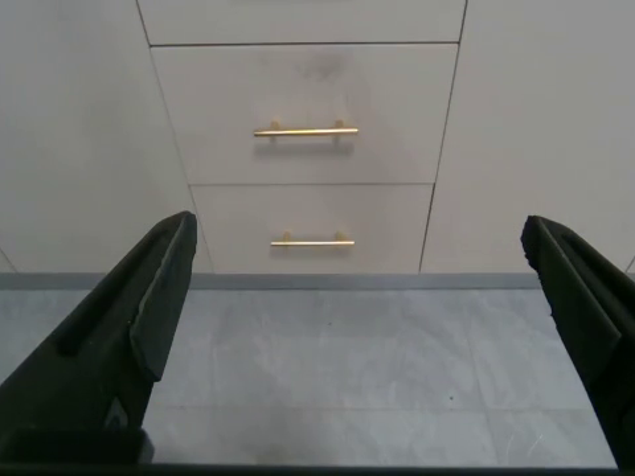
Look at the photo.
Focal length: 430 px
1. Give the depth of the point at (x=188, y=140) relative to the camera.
26.5in
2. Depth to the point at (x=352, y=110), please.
24.8in
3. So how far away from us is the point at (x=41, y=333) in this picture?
38.4in
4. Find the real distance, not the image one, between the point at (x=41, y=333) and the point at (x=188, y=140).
24.8in
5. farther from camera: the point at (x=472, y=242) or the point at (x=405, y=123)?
The point at (x=472, y=242)
